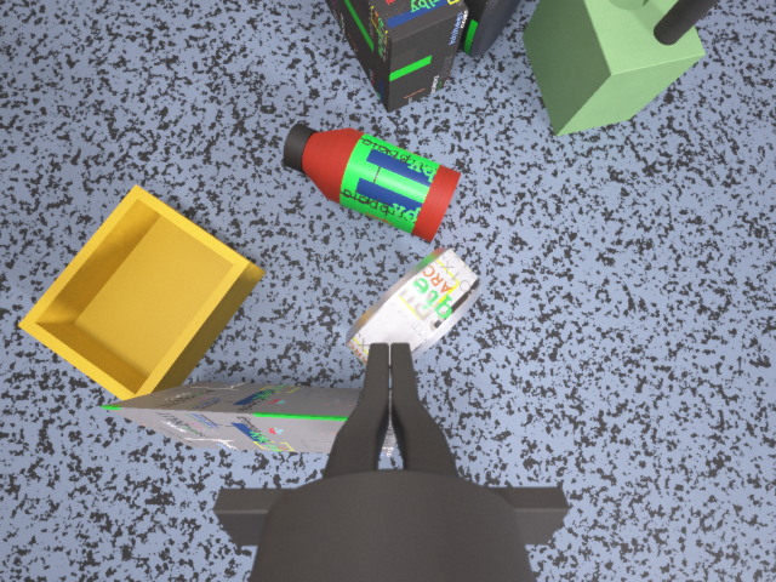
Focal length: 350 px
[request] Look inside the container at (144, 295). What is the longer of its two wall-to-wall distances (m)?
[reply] 0.096
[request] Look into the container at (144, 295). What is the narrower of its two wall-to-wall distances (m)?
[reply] 0.077
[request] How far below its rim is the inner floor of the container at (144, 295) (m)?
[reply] 0.027
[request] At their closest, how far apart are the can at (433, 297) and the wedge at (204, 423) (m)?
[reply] 0.013
